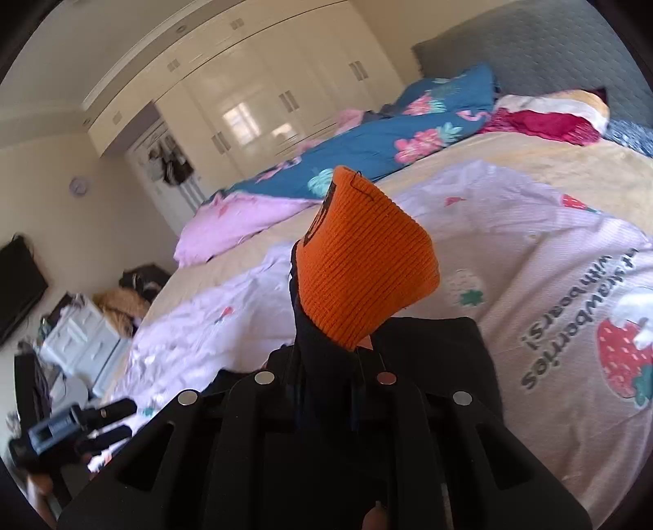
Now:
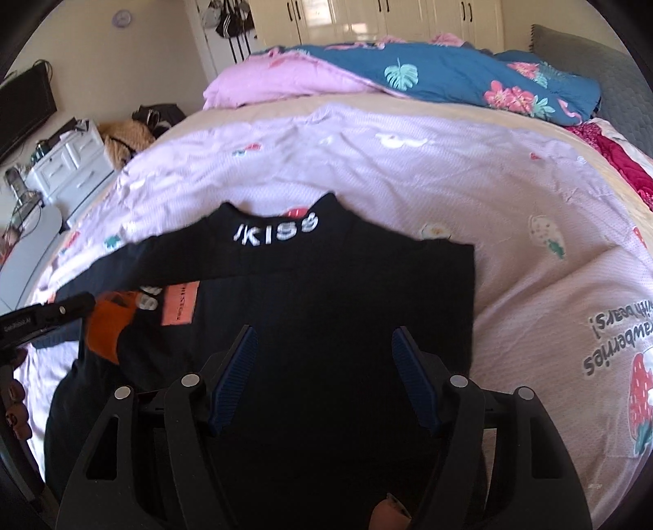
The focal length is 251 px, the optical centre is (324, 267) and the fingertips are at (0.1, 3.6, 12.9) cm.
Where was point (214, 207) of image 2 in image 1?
[215, 374]
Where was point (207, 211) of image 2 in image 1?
[212, 377]
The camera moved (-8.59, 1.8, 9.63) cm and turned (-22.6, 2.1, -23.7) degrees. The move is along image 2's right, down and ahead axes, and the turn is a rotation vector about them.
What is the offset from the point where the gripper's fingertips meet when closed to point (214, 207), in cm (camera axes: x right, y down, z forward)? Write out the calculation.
Same point in image 1: (215, 374)
Lens distortion: too large to triangulate
Estimated depth: about 30.8 cm
Right of the camera: about -14.9 cm
Down from the camera: about -8.2 cm
Offset = (right, down, depth) - fingertips = (-14.9, -8.2, 30.8) - (0.1, 3.6, 12.9) = (-15.0, -11.8, 17.9) cm
Between the fingers? no
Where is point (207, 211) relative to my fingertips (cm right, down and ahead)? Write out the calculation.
Same point in image 1: (212, 377)
Lens distortion: too large to triangulate
Estimated depth: about 30.5 cm
Right of the camera: about -15.7 cm
Down from the camera: about -7.5 cm
Offset = (right, down, depth) - fingertips = (-15.7, -7.5, 30.5) - (0.1, 3.6, 12.9) = (-15.8, -11.1, 17.6) cm
Between the fingers? no
